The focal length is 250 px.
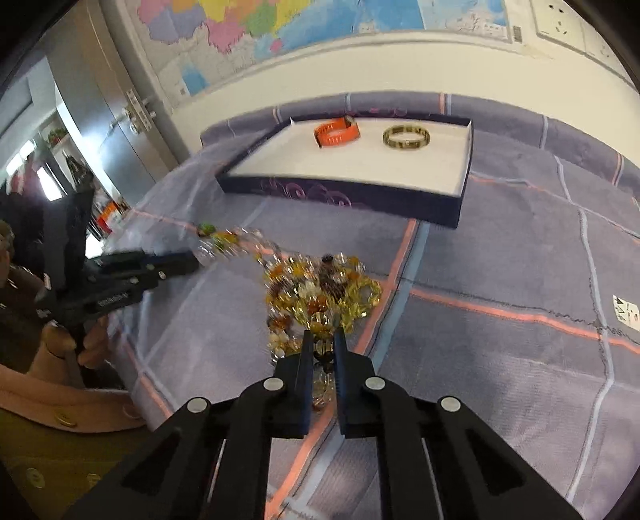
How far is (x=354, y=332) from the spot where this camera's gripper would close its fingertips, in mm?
24

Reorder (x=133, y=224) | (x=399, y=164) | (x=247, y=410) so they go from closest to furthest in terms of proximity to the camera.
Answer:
(x=247, y=410) < (x=399, y=164) < (x=133, y=224)

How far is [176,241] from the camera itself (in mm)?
272

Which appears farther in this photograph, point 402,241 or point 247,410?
point 402,241

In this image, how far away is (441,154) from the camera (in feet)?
0.752

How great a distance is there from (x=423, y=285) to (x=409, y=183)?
0.377 ft

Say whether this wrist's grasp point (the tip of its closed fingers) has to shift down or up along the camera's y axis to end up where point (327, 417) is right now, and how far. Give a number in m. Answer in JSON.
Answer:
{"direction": "down", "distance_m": 0.039}

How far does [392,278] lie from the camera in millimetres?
159

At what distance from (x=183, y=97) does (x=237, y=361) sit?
2.550ft

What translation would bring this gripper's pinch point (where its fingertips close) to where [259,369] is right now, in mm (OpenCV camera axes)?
(-41, 22, 17)

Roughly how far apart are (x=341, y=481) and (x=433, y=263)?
147 millimetres

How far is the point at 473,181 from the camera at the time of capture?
7.64 inches

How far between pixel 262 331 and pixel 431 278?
12.0 cm

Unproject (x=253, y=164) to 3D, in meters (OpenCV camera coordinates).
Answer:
(-0.100, -0.166, 0.324)

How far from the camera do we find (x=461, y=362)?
11.3 centimetres

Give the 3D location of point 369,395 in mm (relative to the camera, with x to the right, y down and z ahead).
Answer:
(15, 37, 70)

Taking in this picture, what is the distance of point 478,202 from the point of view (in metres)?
0.177

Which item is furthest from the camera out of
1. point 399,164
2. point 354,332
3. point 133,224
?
point 133,224

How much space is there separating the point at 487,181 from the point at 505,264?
10.6 cm

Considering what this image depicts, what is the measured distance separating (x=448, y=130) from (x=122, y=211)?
11.062 ft

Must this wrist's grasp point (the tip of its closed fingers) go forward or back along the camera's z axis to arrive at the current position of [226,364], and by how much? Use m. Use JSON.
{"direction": "forward", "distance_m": 0.024}

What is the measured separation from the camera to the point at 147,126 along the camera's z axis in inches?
19.77

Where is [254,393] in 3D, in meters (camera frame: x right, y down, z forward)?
(-0.021, 0.036, 0.068)

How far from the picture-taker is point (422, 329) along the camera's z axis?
0.133 m

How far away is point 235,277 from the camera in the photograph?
0.203 metres

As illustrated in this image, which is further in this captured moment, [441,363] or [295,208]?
[295,208]

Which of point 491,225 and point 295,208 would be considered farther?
point 295,208
